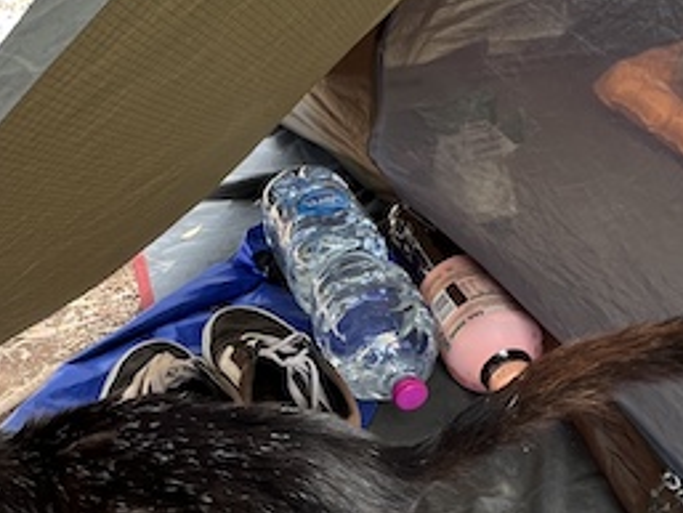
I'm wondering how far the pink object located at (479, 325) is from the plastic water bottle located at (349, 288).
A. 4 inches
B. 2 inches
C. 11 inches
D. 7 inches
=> A
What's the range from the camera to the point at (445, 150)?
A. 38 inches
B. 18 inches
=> A
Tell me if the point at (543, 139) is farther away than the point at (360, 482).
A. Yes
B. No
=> A
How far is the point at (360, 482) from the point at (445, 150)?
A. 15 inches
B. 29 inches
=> A
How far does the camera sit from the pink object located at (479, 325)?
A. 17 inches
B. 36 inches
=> B
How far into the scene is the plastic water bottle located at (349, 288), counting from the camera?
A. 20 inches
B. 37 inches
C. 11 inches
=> B
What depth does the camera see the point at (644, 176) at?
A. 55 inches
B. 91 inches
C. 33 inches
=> C
